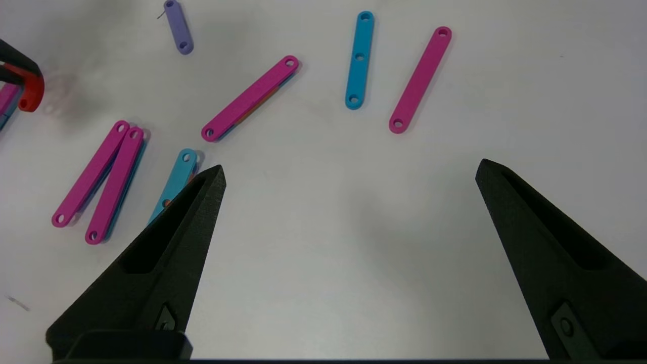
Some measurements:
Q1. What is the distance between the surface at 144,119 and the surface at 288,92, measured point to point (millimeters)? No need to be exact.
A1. 169mm

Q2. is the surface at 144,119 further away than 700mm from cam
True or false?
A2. false

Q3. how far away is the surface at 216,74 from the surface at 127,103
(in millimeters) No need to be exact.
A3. 112mm

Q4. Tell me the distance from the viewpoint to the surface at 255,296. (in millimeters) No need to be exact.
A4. 294mm

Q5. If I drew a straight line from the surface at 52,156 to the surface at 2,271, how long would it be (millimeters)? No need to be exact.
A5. 130mm

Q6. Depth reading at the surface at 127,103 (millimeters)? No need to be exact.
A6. 383mm

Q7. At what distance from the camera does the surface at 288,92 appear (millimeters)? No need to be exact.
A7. 352mm

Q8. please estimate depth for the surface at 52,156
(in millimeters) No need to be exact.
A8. 378mm

